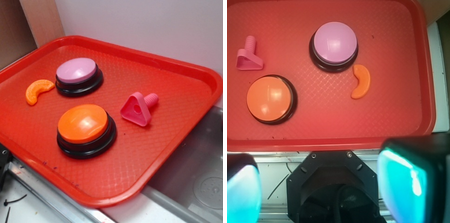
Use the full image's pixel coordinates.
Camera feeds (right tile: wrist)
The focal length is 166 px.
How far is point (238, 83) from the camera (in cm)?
29.1
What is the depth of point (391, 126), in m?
0.293
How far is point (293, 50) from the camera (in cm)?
29.8
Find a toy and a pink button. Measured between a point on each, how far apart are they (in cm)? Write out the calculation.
Toy: at (249, 57), depth ≈ 26.3 cm
Pink button: at (334, 44), depth ≈ 26.4 cm
Difference across the image ≈ 13.8 cm
Depth difference = 26.4 − 26.3 = 0.1 cm
Straight-line distance = √(difference across the image² + depth difference²) = √(13.8² + 0.1²) = 13.8 cm
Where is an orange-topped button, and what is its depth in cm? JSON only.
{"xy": [269, 99], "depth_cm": 25.5}
